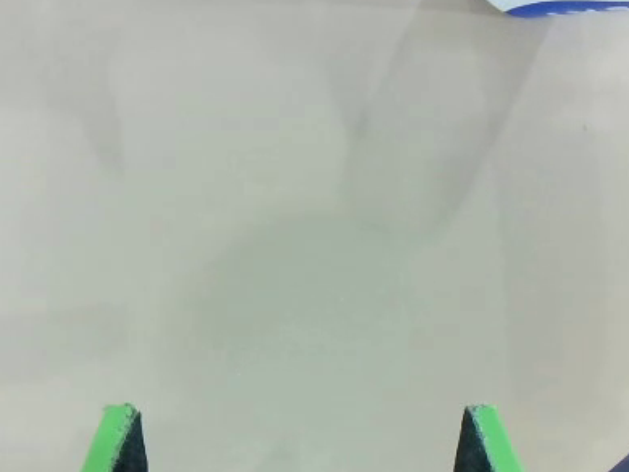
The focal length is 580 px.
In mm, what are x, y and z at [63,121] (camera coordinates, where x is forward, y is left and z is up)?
(199, 92, 43)

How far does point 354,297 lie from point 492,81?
0.345 feet

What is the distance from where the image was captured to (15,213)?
20.4 cm

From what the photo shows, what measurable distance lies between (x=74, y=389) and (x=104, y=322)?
35mm

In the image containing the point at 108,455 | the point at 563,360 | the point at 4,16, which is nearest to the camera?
the point at 108,455

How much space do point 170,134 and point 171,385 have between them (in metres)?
0.10

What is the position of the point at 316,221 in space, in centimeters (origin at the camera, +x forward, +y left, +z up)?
(22.6, -0.1, 0.6)

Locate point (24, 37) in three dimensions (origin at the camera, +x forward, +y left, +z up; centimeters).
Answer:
(18.8, 10.5, 7.5)

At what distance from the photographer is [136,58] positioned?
198 mm

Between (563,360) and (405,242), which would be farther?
(563,360)

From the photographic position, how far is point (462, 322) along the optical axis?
0.821ft

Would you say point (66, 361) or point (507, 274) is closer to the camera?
point (66, 361)

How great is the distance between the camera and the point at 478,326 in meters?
0.25

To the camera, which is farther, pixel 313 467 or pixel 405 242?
pixel 313 467

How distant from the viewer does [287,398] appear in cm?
24.5

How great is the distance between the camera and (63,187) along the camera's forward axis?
205 mm

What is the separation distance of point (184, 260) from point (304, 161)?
5.9 cm

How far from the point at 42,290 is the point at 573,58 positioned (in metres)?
0.24

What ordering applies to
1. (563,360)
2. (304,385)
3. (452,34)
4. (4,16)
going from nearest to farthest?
(4,16), (452,34), (304,385), (563,360)

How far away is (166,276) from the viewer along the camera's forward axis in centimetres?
22.2

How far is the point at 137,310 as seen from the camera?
22.3cm

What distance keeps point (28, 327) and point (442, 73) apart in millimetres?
195

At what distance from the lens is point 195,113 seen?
0.680ft
